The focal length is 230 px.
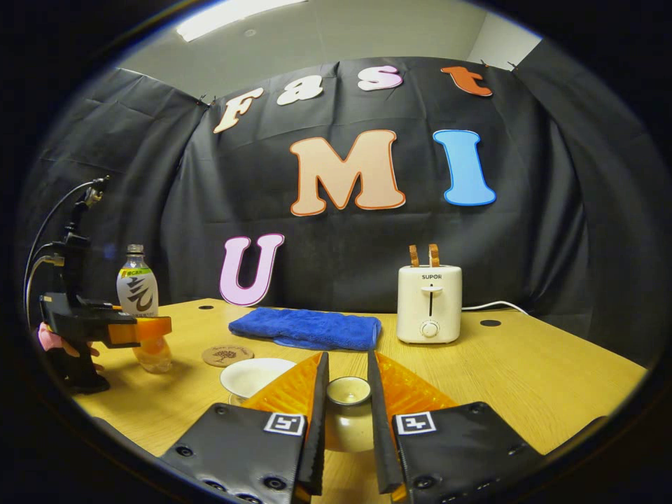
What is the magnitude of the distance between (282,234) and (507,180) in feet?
2.777

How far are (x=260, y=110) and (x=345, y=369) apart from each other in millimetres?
1278

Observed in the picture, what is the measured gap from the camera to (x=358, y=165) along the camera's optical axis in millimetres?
711

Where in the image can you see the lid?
[348,392]

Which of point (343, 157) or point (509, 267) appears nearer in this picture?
point (509, 267)

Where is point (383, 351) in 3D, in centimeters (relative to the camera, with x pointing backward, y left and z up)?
(-39.4, -9.0, -22.2)

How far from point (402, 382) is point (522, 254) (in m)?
0.722

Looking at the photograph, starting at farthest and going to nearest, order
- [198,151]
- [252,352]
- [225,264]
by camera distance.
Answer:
[198,151], [225,264], [252,352]

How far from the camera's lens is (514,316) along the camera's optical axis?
1.566 ft

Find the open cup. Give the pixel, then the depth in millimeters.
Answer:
[252,378], 200 millimeters

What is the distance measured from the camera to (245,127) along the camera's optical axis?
0.927 m

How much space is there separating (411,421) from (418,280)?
0.376m

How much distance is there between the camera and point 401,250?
702mm

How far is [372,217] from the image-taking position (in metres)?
0.718

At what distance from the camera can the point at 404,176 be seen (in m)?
0.674

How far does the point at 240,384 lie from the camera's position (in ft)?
0.586

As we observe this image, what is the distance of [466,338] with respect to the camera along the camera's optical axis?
0.396m

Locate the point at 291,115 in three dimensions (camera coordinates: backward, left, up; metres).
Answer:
(-0.829, 0.211, 0.695)

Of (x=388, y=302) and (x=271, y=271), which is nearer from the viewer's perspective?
(x=388, y=302)
